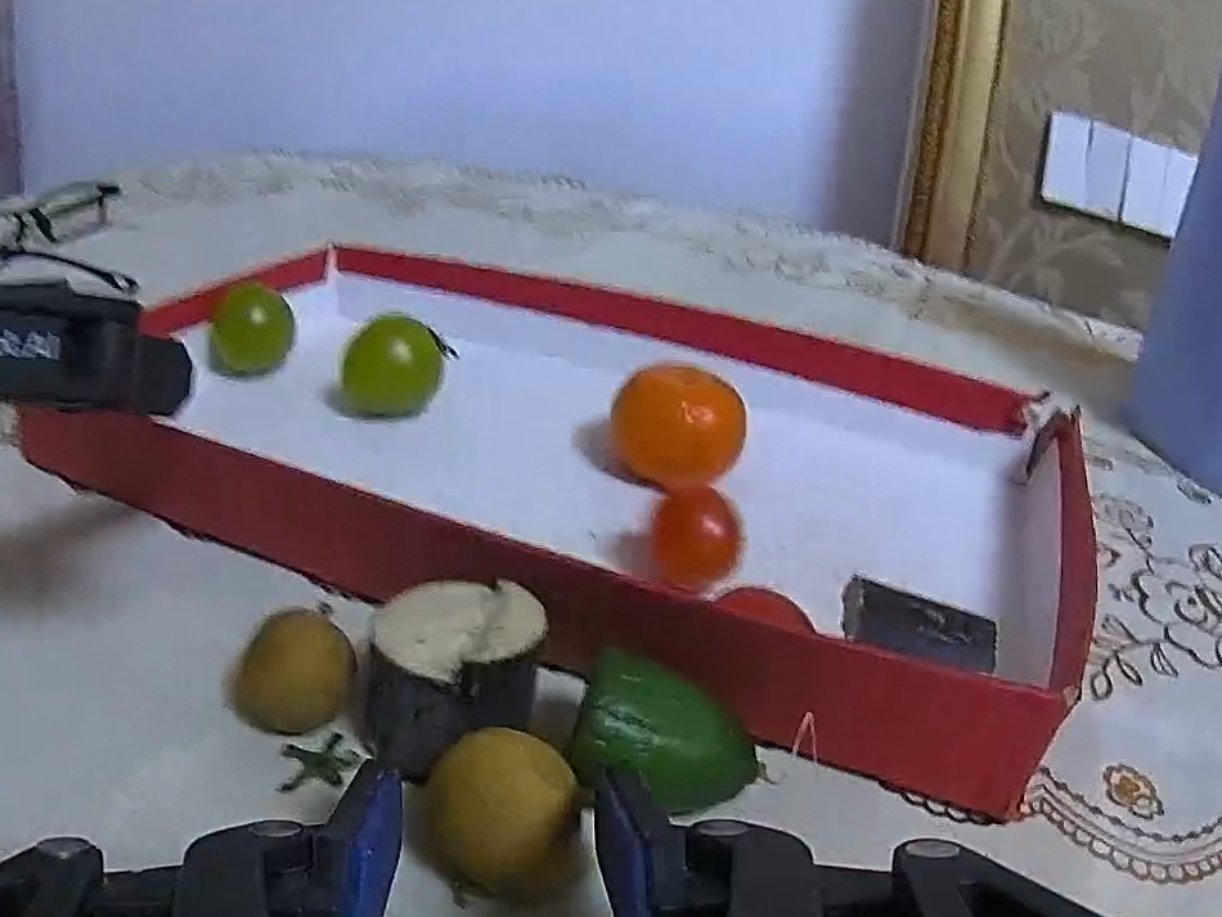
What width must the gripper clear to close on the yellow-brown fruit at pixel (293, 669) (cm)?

2.5 centimetres.

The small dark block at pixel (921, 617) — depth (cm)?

18.9 centimetres.

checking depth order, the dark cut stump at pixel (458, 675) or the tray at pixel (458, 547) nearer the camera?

The dark cut stump.

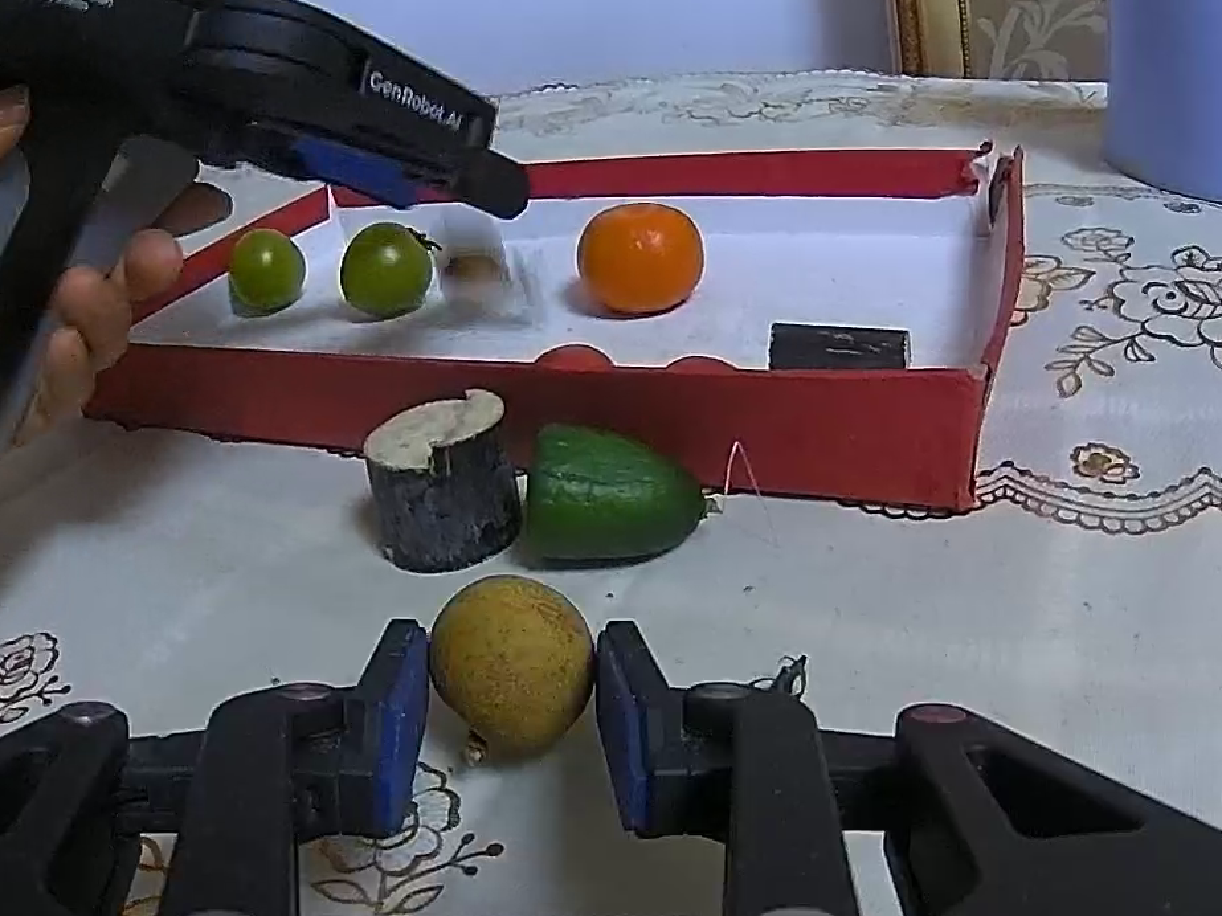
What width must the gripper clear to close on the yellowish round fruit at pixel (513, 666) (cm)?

2.4 centimetres.

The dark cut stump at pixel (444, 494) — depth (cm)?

22.0 centimetres.

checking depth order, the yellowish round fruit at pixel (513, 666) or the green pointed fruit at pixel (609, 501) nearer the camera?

The yellowish round fruit.

